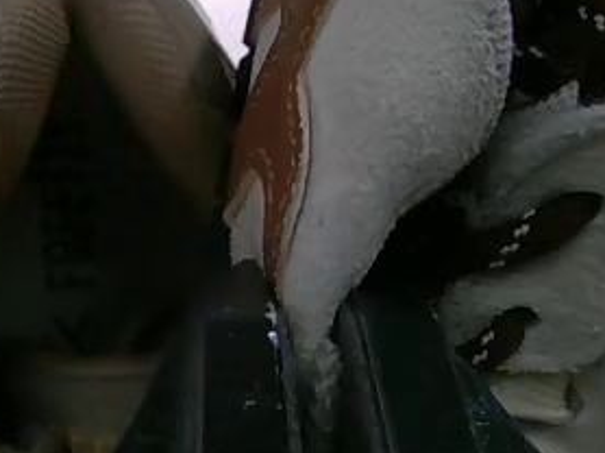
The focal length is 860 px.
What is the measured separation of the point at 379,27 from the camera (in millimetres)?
84

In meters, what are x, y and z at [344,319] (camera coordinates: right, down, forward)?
(0.004, 0.008, 0.080)

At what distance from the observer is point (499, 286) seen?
0.092 metres

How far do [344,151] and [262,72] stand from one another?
0.022 meters

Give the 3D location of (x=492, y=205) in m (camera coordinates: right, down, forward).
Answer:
(0.019, -0.002, 0.091)

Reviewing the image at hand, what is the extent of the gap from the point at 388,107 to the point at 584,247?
0.026 m

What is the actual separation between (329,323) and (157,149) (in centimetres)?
5.5

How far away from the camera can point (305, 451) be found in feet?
0.260

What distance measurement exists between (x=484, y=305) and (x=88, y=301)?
0.074m

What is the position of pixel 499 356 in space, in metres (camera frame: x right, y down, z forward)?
(0.020, 0.013, 0.093)

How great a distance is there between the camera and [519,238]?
9.0 centimetres

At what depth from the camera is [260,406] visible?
0.223 ft

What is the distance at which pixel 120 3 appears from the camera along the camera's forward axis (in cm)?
11.9

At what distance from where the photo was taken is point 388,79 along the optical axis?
0.268ft

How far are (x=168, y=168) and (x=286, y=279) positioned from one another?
0.173 feet

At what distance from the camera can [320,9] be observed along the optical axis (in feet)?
0.292

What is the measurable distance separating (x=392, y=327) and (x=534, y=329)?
2.1 centimetres

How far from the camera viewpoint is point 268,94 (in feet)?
0.310
